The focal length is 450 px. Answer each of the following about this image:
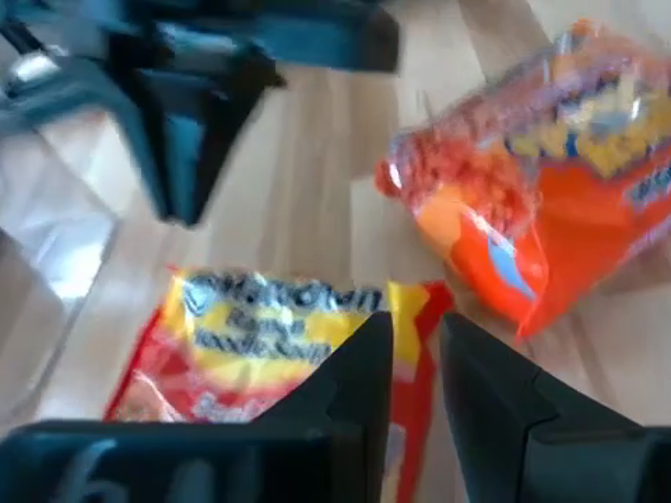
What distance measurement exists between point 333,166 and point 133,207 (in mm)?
153

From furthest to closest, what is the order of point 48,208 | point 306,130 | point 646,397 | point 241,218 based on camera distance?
point 48,208 > point 306,130 > point 241,218 > point 646,397

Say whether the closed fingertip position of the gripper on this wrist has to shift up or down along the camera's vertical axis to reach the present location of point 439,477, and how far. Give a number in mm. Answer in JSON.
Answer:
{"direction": "down", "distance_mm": 59}

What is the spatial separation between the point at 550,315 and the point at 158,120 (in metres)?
0.175

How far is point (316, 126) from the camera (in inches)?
12.22

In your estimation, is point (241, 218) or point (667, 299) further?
point (241, 218)

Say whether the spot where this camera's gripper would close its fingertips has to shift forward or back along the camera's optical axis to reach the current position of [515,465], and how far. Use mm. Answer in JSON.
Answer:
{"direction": "back", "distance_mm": 47}

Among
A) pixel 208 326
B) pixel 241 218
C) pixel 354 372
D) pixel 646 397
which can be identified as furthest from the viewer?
pixel 241 218

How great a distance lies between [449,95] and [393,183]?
0.107 m

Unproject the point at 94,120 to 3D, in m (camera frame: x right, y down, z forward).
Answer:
(-0.227, -0.124, 0.451)

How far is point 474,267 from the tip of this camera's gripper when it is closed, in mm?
73

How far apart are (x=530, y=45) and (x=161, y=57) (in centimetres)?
22.2

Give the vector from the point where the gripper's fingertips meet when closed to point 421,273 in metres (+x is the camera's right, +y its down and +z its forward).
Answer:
(0.019, -0.010, 0.100)

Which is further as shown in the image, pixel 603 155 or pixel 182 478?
pixel 603 155

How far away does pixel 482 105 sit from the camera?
19.8 cm

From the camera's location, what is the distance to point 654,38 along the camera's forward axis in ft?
0.783

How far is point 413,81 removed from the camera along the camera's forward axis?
0.986ft

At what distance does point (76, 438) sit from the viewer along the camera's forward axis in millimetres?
36

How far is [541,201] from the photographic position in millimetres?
156

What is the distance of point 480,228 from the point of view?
0.165 m

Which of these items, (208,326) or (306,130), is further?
(306,130)

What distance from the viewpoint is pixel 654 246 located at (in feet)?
0.559

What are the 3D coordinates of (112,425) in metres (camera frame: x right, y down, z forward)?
(-0.017, 0.013, 0.036)

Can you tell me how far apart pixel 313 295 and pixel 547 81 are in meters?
0.141

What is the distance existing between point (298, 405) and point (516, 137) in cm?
15.4

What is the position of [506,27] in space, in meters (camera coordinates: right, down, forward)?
(0.116, -0.153, 0.297)

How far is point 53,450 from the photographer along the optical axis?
1.45 inches
